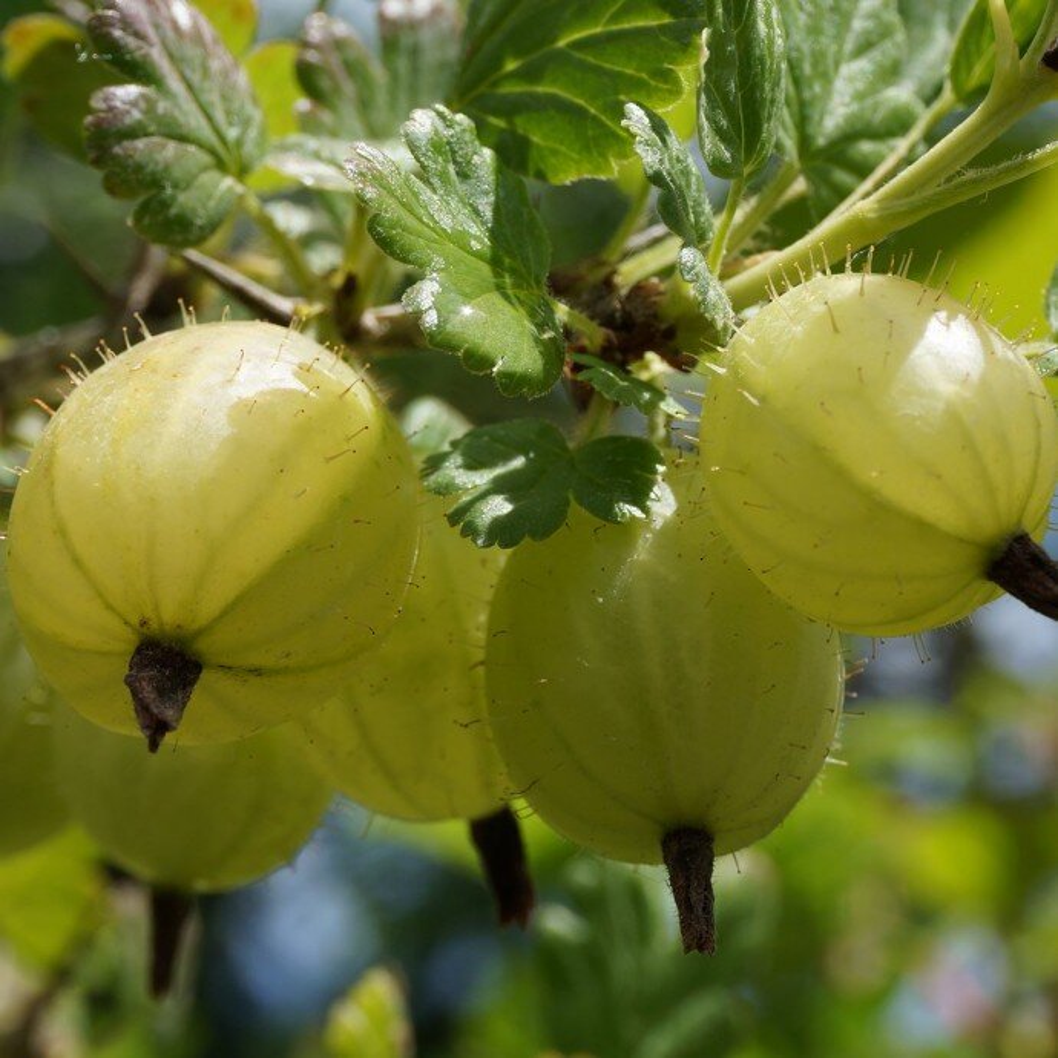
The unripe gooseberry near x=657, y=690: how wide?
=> approx. 1.8cm
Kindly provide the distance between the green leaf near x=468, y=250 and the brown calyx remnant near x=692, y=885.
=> approx. 3.5cm
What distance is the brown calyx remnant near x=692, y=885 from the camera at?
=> approx. 11.3cm
